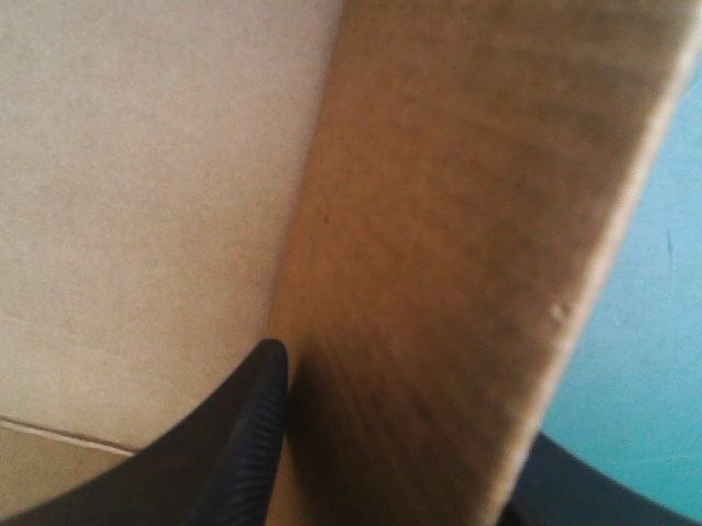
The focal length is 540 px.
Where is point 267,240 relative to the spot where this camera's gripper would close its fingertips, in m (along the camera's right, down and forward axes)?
(-0.027, -0.031, 0.043)

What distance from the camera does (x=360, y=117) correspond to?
120mm

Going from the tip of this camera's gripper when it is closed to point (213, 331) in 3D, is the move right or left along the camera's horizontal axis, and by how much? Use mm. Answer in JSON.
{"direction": "left", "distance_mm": 45}

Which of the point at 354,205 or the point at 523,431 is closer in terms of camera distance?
the point at 523,431

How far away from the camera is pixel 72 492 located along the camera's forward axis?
65 mm

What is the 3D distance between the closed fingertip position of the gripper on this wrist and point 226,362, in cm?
6.7

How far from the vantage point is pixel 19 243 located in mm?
169

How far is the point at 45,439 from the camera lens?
180mm

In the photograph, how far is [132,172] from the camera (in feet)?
0.533

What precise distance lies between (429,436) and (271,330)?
0.317 feet

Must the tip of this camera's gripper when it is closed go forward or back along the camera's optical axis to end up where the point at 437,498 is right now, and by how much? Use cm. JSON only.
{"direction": "back", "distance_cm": 5.0}

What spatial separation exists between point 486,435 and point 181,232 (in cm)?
12.4

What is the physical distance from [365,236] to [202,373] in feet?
0.321

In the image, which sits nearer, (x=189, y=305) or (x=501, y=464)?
(x=501, y=464)

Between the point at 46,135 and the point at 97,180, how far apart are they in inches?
0.75

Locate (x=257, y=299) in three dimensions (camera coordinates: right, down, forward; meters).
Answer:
(-0.029, 0.020, 0.170)

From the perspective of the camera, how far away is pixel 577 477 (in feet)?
0.233

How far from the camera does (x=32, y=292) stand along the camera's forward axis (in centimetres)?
17.2

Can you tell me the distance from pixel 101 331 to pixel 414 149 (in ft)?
0.426

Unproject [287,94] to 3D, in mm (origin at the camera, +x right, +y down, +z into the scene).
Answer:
(-18, -41, 155)

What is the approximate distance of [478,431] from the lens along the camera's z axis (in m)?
0.066

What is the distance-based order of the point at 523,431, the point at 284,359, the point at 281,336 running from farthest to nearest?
the point at 281,336 → the point at 284,359 → the point at 523,431

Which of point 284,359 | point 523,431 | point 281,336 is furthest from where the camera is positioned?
point 281,336

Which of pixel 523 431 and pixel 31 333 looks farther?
pixel 31 333

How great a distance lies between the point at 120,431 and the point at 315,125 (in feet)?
0.393

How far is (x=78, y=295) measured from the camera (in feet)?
0.563

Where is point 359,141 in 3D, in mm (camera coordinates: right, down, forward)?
(2, -21, 118)
